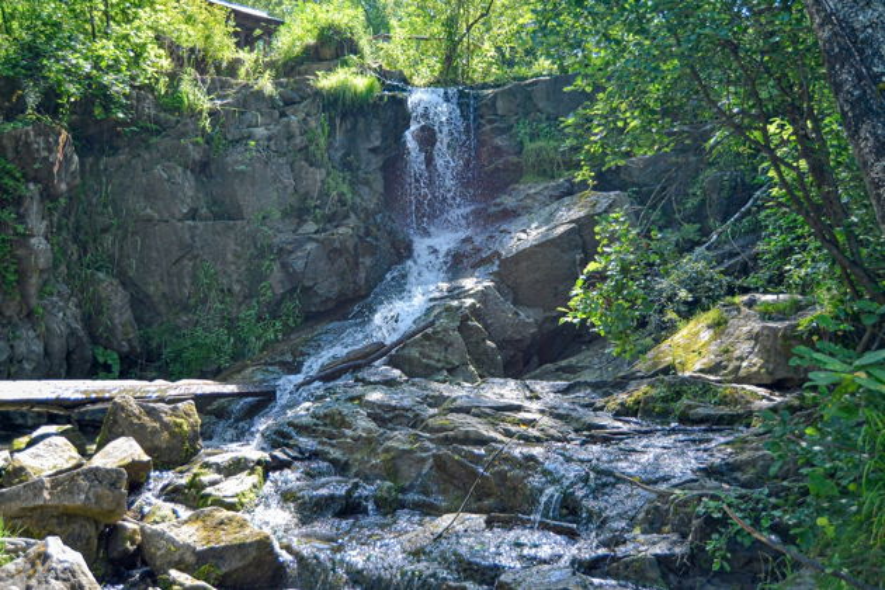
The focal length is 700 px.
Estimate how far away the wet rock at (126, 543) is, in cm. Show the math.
Edges: (126, 519), (126, 567)
Real span ~ 38.3 cm
Apparent span = 567 - 519 = 48 px
Depth = focal length * real span / apparent span = 700 * 38.3 / 48 = 558.5 cm
